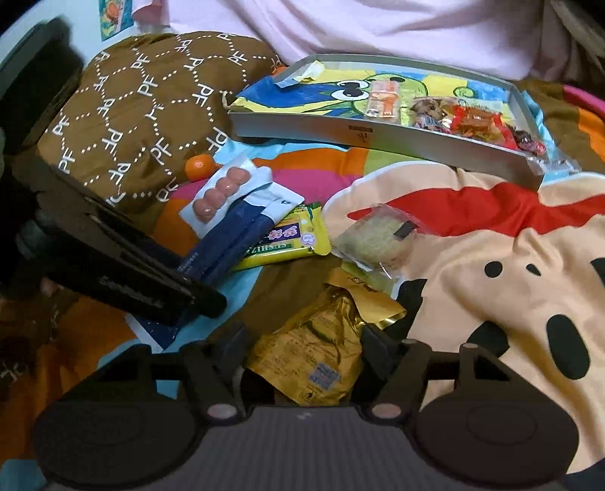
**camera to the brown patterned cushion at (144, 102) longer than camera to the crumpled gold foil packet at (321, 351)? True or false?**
True.

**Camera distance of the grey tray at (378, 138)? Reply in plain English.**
It's 24.0 cm away.

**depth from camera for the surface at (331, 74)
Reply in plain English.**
Estimated at 39.8 cm.

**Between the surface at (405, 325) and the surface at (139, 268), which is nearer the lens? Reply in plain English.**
That's the surface at (139, 268).

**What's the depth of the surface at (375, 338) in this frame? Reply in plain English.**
It's roughly 10.8 cm from the lens.

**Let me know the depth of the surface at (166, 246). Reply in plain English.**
24.3 cm from the camera.

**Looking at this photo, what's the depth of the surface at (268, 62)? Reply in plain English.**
It's about 36.6 cm away.

